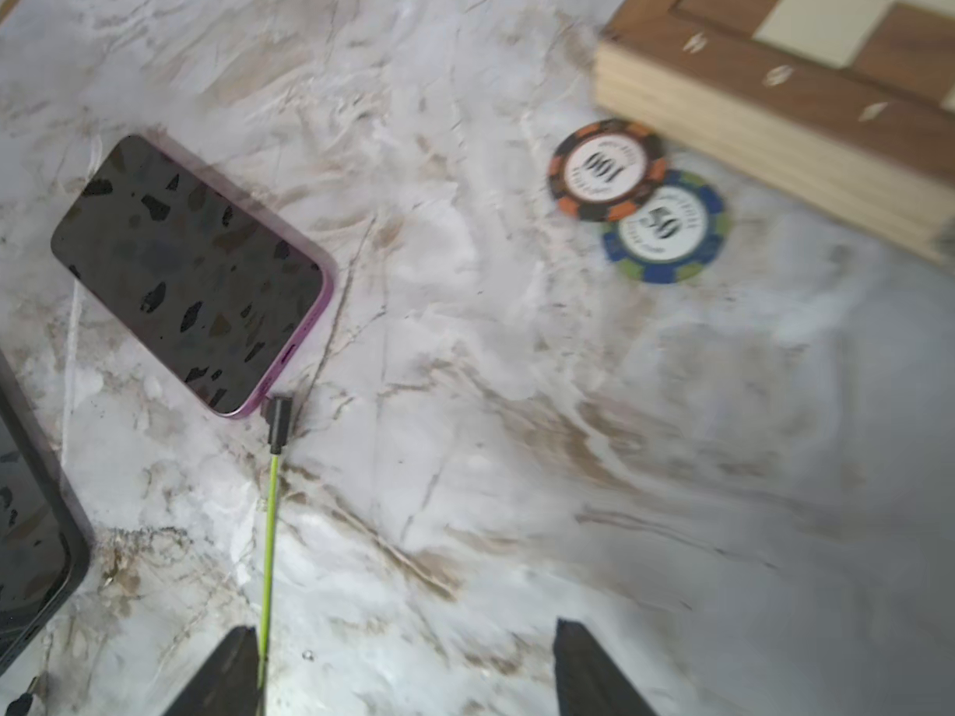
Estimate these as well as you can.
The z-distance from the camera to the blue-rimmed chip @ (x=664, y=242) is 0.178 metres.
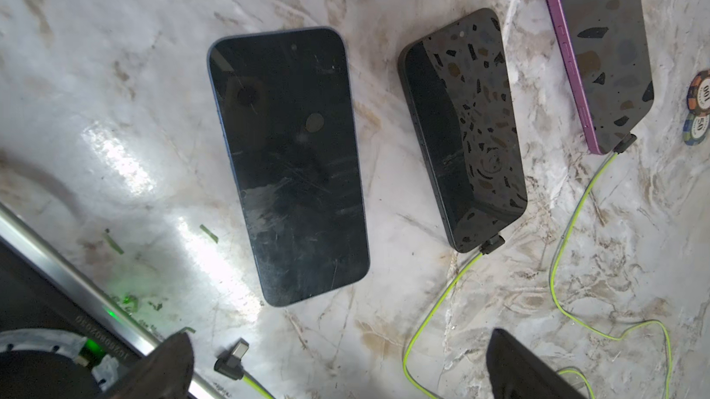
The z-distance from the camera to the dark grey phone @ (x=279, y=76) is 0.151 metres.
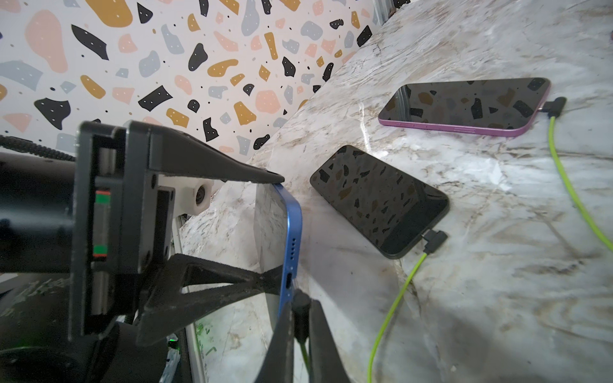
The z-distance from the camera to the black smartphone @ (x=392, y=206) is 0.198 metres.
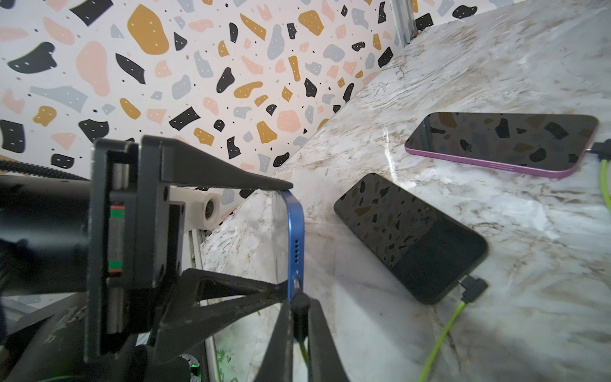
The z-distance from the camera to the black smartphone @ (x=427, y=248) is 0.188 metres.
